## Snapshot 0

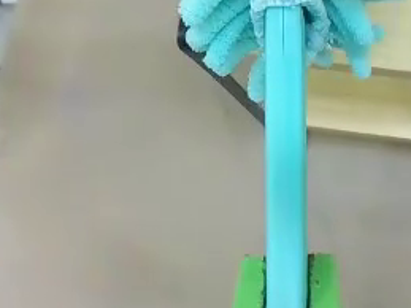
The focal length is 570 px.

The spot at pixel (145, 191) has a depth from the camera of sixty-four centimetres.
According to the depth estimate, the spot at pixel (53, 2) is seventy-one centimetres from the camera.
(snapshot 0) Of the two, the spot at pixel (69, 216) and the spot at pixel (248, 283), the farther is the spot at pixel (69, 216).
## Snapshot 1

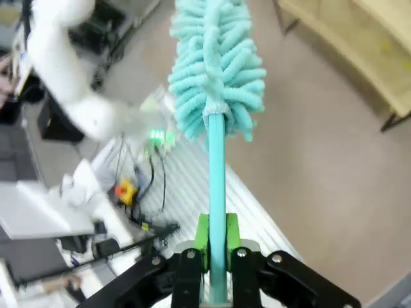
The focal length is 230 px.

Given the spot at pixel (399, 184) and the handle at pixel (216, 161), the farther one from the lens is the spot at pixel (399, 184).
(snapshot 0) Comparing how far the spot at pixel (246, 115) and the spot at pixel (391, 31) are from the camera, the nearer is the spot at pixel (391, 31).
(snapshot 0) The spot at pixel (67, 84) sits sixty-eight centimetres from the camera.
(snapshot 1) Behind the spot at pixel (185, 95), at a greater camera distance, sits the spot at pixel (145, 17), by one hundred eighty-two centimetres.
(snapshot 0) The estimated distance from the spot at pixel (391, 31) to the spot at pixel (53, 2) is fifty-six centimetres.
